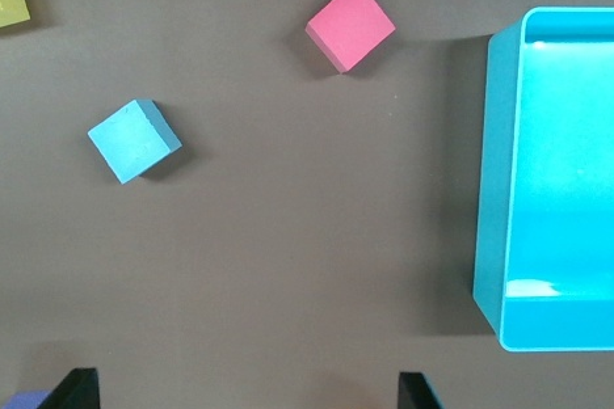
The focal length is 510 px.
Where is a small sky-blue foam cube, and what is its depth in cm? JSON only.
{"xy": [133, 138], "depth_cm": 49.5}
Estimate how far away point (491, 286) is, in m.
0.522
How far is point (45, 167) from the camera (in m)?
0.560
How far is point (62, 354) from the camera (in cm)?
60.3
